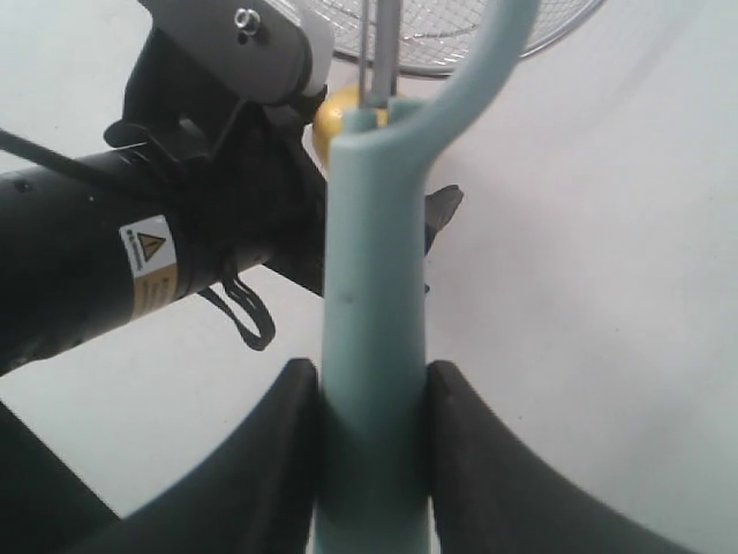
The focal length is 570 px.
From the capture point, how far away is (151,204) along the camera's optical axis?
0.577 feet

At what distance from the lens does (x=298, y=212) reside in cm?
20.8

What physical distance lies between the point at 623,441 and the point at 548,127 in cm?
17.8

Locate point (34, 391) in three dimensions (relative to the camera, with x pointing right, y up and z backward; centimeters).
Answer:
(-20.4, -8.5, -35.1)

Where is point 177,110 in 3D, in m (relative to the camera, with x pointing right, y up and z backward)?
(-0.063, 0.047, -0.190)

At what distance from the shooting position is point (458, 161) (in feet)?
1.09

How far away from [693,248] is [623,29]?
13.0 cm

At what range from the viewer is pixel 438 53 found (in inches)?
13.17

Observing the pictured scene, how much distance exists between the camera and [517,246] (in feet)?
1.07

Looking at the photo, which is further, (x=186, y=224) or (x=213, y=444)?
(x=213, y=444)

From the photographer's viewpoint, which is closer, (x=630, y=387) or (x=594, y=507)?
(x=594, y=507)

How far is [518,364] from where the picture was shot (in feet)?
1.05

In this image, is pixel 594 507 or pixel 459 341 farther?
pixel 459 341

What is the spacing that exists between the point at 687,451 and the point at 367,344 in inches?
11.12

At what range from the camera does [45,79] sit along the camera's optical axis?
36.8 centimetres

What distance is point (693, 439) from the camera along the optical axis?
30.6 centimetres

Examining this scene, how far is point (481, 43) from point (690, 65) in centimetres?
28.3

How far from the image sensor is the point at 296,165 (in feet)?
0.66

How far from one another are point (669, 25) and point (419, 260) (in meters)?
0.30

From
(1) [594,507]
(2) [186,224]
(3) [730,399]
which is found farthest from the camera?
(3) [730,399]

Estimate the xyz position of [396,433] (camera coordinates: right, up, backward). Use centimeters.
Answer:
(0.5, -3.2, -10.1)

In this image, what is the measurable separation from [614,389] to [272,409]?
0.885ft

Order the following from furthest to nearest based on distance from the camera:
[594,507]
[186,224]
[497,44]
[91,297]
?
[186,224] → [91,297] → [497,44] → [594,507]
